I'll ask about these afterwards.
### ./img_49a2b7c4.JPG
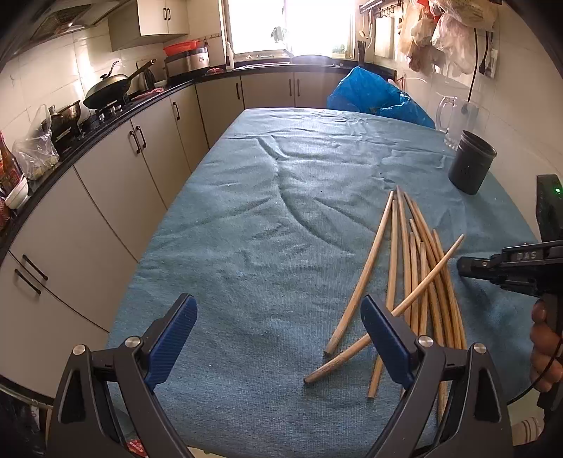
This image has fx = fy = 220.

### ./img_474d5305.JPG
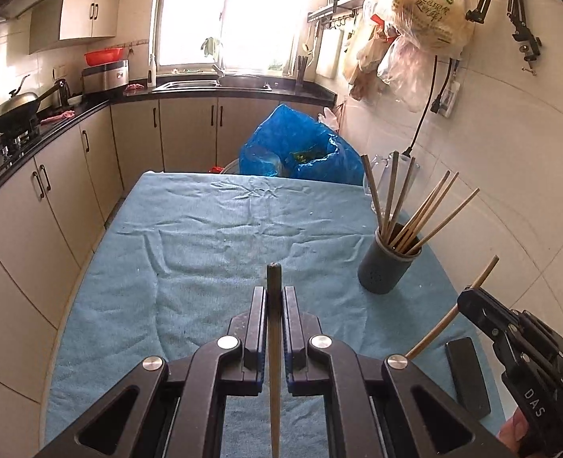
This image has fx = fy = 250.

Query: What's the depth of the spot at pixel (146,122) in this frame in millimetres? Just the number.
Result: 1263
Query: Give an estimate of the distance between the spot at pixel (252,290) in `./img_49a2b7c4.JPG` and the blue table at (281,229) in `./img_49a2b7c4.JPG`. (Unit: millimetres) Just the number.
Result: 80
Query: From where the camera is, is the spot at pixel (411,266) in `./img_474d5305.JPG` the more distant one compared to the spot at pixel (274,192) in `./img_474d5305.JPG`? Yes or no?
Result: no
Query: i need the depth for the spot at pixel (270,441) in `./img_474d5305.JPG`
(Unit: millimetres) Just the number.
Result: 197
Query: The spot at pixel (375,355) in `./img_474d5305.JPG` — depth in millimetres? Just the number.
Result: 300
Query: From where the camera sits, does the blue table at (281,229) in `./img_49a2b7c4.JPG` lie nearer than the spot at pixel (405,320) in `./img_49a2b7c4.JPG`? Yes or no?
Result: no
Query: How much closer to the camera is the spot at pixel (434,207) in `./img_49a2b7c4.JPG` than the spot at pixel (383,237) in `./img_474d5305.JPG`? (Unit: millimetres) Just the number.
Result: 90
